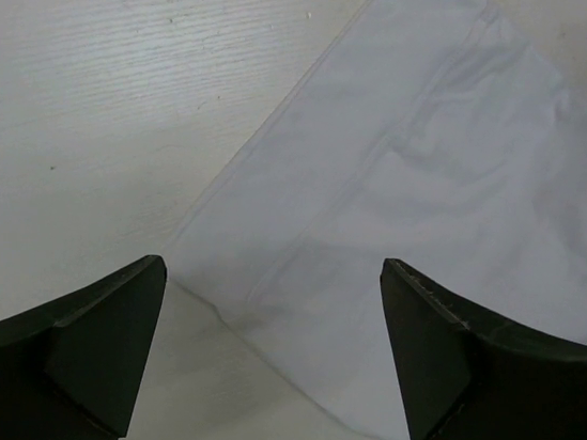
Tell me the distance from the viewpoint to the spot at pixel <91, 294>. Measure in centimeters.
Maybe 10.4 centimeters.

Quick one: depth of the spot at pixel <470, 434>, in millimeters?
It's roughly 79 millimeters from the lens.

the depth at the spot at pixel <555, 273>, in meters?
Looks like 0.364 meters.

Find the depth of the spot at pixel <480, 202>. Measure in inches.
13.1 inches, roughly.

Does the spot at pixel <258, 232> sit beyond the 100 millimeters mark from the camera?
Yes

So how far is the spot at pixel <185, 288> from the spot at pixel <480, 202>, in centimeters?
Somewhere around 23.4 centimeters.

